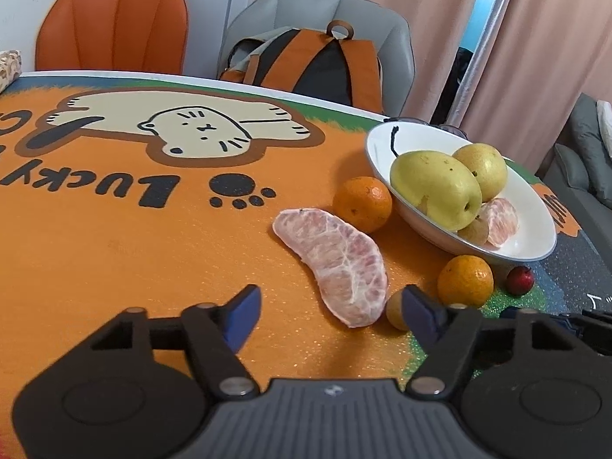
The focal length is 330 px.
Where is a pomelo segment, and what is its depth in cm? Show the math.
Location: (346, 264)
Edge pixels: (314, 276), (369, 237)
Apparent size = √((369 - 314)² + (276 - 237)²) = 67 px
Actual size ≈ 4.2 cm
Depth = focal length · actual size / apparent size = 330 · 4.2 / 67 = 20.7 cm
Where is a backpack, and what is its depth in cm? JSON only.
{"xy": [329, 65], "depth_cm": 64.8}
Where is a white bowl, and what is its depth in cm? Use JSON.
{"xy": [534, 240], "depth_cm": 26.3}
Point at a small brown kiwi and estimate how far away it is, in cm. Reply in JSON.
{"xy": [475, 232], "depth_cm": 24.5}
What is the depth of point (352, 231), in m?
0.211
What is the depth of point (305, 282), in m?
0.199
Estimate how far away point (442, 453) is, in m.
0.041
